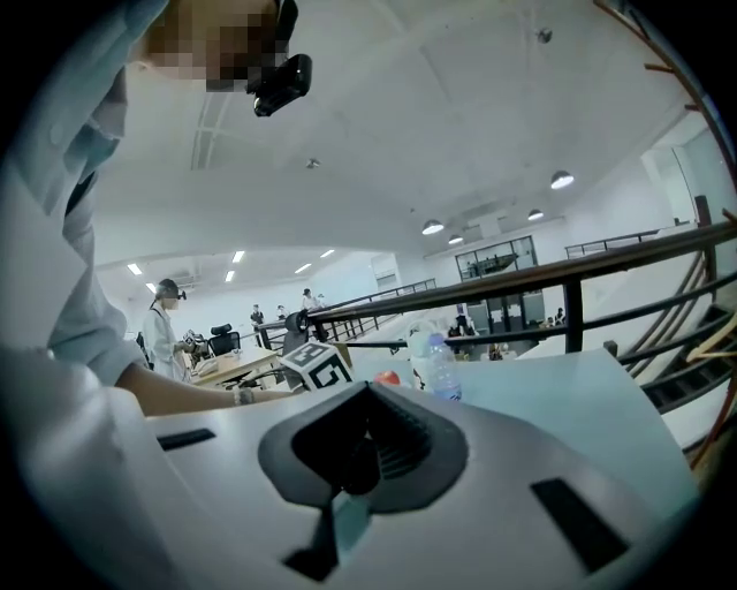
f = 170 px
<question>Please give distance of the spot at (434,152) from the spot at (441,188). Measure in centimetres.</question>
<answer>The distance of the spot at (434,152) from the spot at (441,188) is about 130.4 centimetres.</answer>
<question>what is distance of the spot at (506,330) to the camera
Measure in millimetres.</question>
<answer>From the viewpoint of this photo, the spot at (506,330) is 6239 millimetres away.</answer>
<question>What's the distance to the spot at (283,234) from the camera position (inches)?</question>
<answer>The spot at (283,234) appears at a camera distance of 106.8 inches.</answer>
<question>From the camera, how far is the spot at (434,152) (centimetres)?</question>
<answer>From where the picture was taken, the spot at (434,152) is about 281.0 centimetres away.</answer>
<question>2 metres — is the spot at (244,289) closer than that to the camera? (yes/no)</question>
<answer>No</answer>
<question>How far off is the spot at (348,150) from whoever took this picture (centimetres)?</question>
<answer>The spot at (348,150) is at a depth of 247.3 centimetres.</answer>
